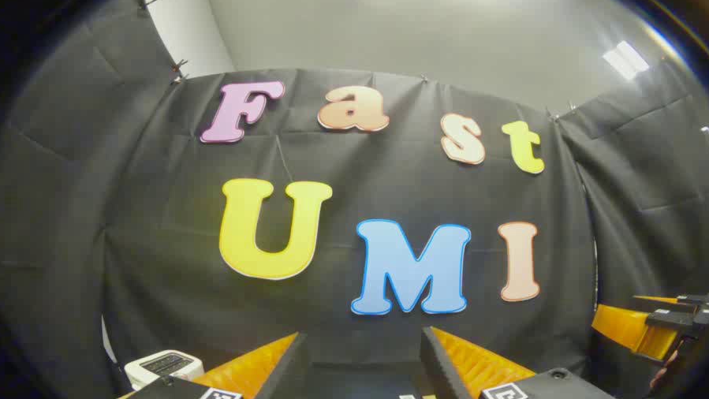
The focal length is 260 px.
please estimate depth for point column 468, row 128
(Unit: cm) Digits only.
95.2
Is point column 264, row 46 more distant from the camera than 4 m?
no
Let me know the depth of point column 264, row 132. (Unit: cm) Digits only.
89.3
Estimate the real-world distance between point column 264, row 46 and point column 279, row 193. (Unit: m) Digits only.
2.356
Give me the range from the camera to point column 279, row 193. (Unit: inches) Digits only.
31.3
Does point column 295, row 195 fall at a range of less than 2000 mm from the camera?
yes
